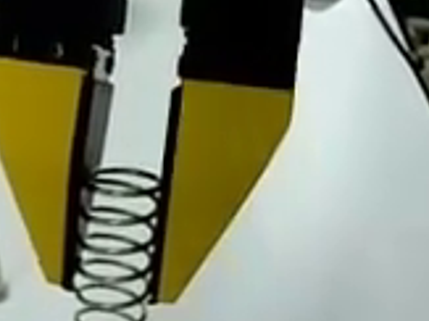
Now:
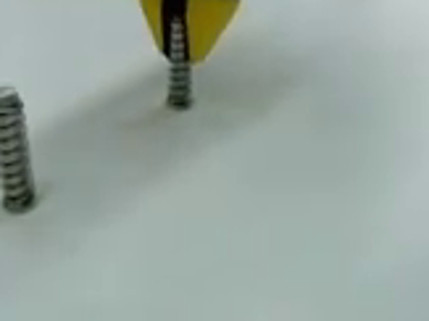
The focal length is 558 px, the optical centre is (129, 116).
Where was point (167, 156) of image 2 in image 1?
out of view
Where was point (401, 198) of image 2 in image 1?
out of view
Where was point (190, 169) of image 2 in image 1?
out of view
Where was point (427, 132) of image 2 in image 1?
[285, 300]
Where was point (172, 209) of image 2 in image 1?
out of view
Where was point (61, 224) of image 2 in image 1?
out of view
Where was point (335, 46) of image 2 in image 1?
hidden
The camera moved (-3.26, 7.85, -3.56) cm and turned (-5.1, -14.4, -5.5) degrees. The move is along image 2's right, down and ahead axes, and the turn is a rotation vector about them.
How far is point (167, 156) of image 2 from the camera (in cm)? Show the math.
In image 1: out of view, so can't triangulate
Estimated depth ~ 29.4 cm
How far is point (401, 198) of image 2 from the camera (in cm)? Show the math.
In image 1: out of view, so can't triangulate
Estimated depth ~ 24.8 cm
